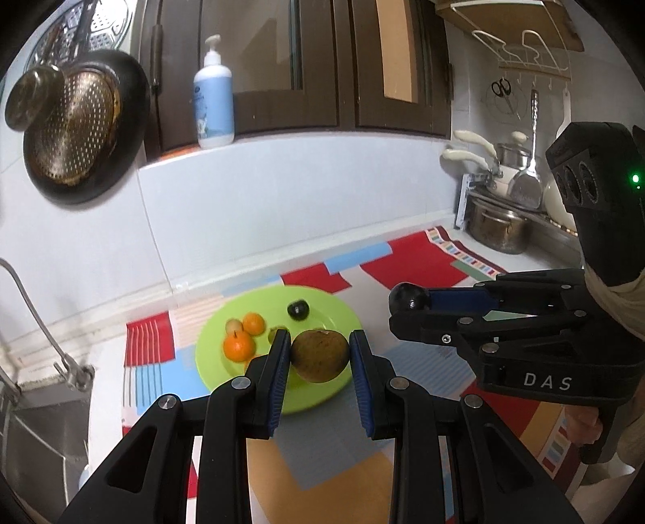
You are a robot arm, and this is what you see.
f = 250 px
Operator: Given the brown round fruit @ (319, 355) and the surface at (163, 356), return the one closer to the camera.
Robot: the brown round fruit @ (319, 355)
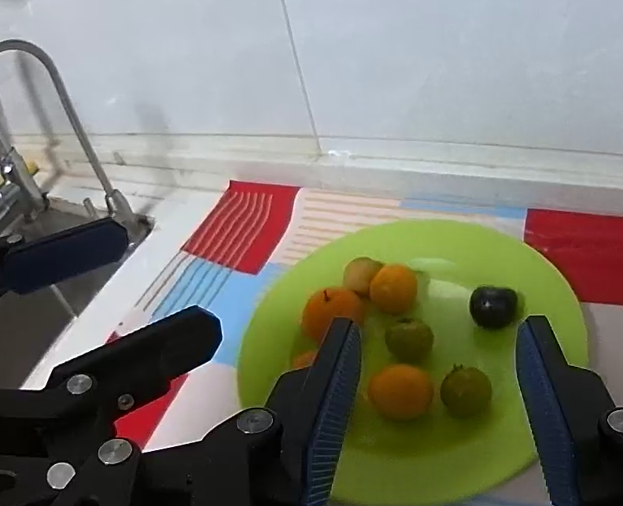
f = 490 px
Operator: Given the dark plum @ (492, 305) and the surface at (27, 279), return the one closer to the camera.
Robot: the surface at (27, 279)
